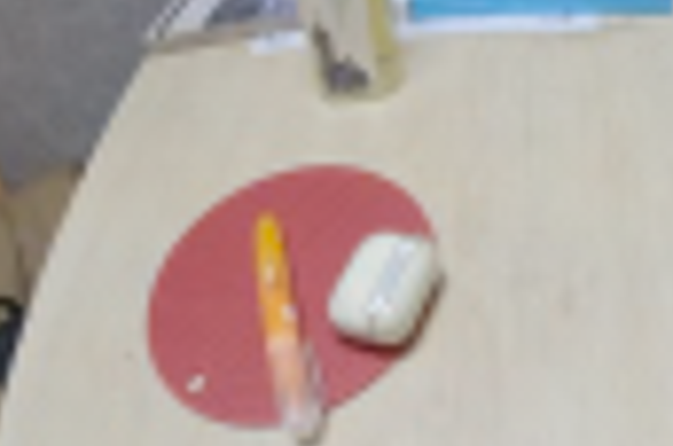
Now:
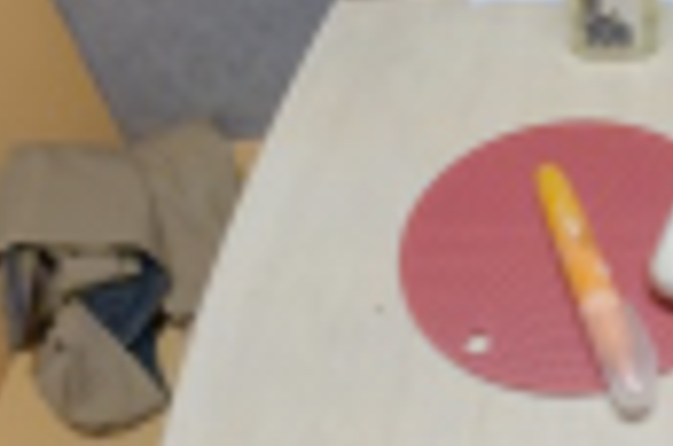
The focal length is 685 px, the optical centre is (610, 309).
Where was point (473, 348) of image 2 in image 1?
[193, 387]
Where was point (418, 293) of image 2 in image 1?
[158, 339]
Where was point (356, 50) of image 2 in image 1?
[149, 110]
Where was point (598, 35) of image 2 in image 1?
[337, 81]
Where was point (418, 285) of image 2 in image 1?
[159, 332]
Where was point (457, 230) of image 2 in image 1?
[193, 281]
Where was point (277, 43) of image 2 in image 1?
[122, 91]
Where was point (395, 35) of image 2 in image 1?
[182, 92]
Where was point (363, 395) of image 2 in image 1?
[114, 431]
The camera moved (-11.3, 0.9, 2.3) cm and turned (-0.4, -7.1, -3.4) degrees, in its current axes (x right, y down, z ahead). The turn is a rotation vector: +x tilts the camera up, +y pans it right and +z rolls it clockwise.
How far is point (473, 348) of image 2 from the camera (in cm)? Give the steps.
Same point in image 1: (193, 387)
Lens distortion: too large to triangulate
Depth by eye ≈ 29.9 cm
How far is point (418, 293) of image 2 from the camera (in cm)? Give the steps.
Same point in image 1: (158, 339)
Lens distortion: too large to triangulate
Depth by eye ≈ 31.5 cm
